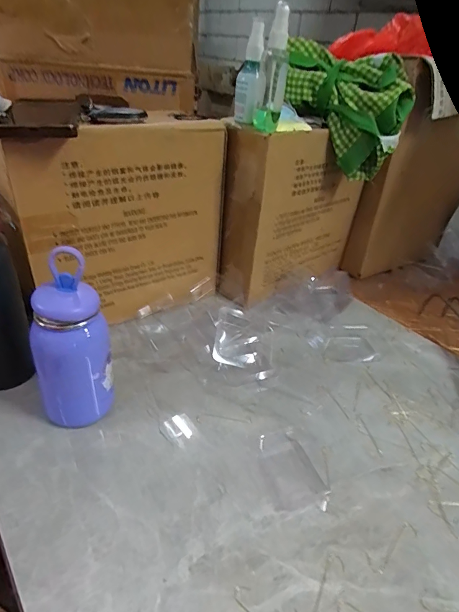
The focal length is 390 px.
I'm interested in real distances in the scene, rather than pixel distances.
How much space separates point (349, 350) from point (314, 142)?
0.31 meters

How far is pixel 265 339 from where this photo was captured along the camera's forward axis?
1.851ft

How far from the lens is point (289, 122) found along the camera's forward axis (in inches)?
21.92

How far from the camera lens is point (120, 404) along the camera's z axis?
455 mm

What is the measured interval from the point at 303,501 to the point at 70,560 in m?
0.21

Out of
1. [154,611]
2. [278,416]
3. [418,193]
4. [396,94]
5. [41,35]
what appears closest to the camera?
[154,611]

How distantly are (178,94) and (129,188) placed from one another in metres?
0.30

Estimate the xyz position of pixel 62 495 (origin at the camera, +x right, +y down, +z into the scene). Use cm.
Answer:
(-15.6, 17.6, 36.2)

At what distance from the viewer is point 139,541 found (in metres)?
0.33

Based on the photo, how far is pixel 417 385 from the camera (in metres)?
0.53

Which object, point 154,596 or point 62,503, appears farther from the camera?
point 62,503

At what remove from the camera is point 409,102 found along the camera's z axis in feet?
1.82

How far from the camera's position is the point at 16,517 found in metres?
0.34

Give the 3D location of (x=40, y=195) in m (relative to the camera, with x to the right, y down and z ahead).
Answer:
(-0.209, -0.122, 0.428)

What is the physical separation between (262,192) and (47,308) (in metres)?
0.33

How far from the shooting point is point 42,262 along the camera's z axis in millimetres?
475

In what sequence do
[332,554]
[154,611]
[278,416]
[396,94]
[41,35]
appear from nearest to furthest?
[154,611] < [332,554] < [278,416] < [396,94] < [41,35]

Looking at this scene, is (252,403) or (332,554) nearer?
(332,554)

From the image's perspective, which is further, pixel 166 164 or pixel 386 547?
pixel 166 164

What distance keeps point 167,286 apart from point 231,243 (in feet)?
0.40

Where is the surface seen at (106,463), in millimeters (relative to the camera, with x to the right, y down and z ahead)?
(-124, 158, 391)

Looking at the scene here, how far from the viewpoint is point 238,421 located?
17.80 inches

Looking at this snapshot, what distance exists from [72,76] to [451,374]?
74.9 centimetres
